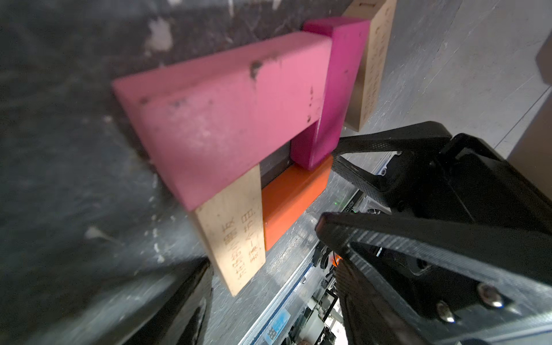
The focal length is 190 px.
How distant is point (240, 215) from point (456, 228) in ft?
0.263

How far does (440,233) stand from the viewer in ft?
0.235

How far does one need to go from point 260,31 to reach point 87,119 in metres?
0.048

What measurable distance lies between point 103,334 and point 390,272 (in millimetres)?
118

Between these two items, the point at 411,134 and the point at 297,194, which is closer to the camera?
the point at 297,194

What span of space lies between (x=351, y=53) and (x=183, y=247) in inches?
3.86

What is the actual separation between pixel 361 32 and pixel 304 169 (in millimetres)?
62

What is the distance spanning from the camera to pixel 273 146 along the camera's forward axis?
0.064 m

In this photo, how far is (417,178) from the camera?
0.139 metres

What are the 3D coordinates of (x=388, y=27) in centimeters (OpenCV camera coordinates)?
(5.6, -6.4, 9.6)

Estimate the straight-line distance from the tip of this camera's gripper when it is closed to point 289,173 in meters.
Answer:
0.047

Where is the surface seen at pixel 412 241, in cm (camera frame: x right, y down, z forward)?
(5.1, 2.7, 7.3)

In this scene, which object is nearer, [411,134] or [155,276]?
[155,276]

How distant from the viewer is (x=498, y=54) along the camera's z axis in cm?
36.0

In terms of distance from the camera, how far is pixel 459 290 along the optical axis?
8.1 cm

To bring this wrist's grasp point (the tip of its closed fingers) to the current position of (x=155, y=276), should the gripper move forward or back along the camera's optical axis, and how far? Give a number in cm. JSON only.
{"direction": "back", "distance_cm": 2.4}

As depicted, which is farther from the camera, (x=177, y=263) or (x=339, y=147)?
(x=339, y=147)

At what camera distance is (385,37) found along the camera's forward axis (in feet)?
0.322

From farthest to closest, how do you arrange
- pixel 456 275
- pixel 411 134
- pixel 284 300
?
pixel 284 300 > pixel 411 134 > pixel 456 275

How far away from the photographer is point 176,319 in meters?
0.062

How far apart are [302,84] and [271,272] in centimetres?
17.8

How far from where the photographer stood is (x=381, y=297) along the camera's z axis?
0.225 ft

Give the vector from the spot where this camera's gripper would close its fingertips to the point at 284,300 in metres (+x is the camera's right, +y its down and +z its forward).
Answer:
(0.014, 0.153, 0.214)

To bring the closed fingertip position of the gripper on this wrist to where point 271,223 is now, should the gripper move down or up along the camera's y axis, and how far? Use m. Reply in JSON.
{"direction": "up", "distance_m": 0.024}

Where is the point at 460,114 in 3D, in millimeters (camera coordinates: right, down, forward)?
(418, -106, 435)

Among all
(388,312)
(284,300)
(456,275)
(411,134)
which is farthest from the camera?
(284,300)

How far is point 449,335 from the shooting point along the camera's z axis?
86 mm
